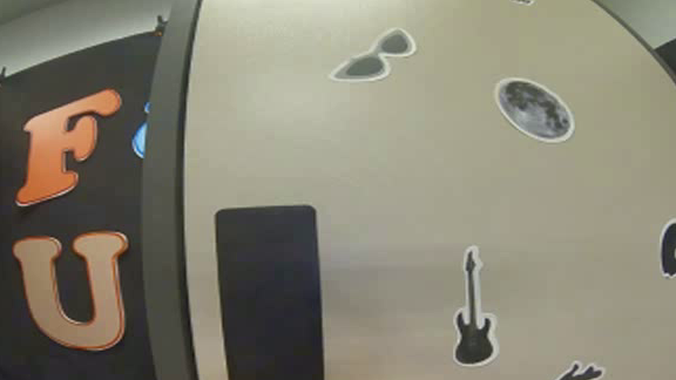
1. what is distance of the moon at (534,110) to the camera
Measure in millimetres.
175 millimetres
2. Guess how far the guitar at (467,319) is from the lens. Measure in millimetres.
145 millimetres
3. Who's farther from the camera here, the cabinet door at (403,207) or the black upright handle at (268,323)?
the cabinet door
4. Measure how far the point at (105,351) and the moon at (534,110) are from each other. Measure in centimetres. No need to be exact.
81 centimetres
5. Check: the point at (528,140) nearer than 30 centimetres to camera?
yes
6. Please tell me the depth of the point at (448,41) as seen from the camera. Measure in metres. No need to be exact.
0.18 metres
